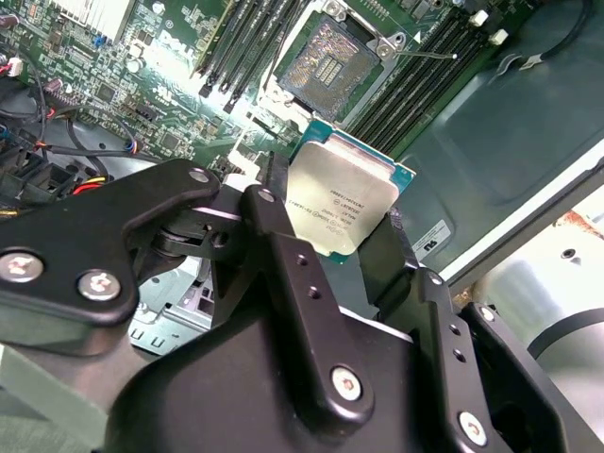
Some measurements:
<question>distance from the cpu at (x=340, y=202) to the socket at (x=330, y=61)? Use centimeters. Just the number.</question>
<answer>16.8</answer>
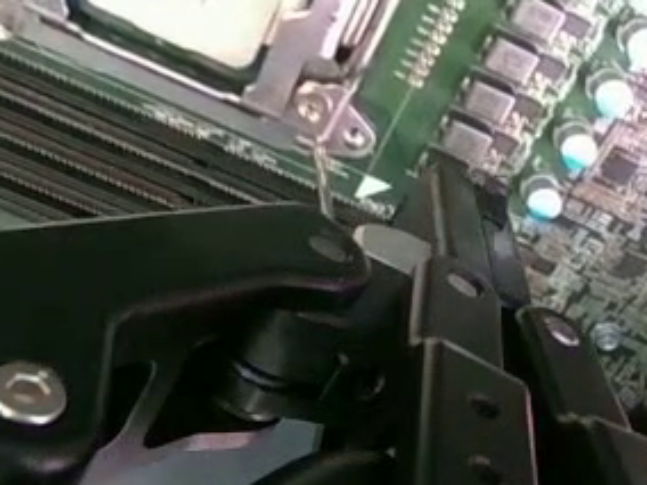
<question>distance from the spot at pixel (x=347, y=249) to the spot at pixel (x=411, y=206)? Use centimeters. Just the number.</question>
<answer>4.2</answer>
